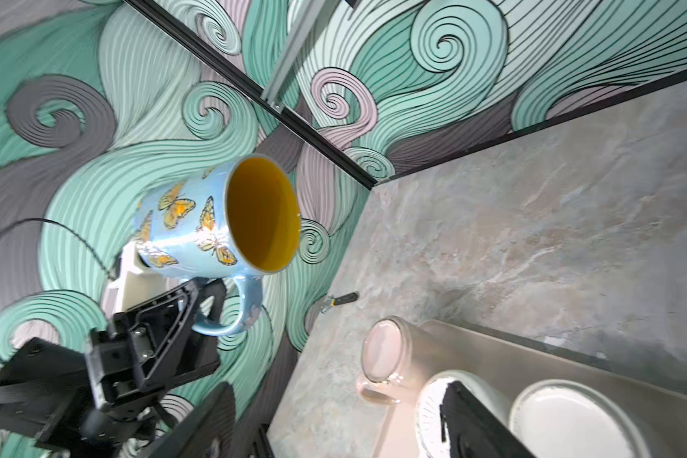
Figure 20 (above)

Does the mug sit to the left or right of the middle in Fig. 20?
left
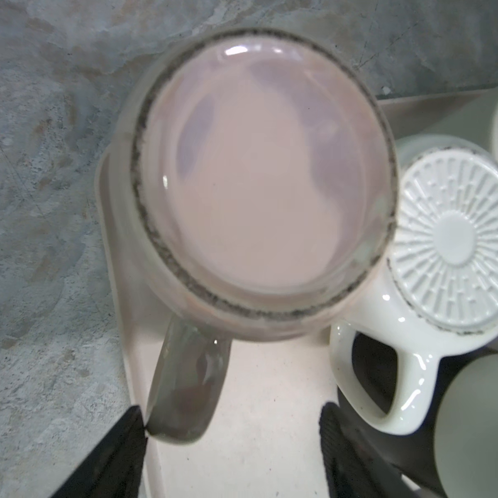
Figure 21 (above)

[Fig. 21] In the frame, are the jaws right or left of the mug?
left
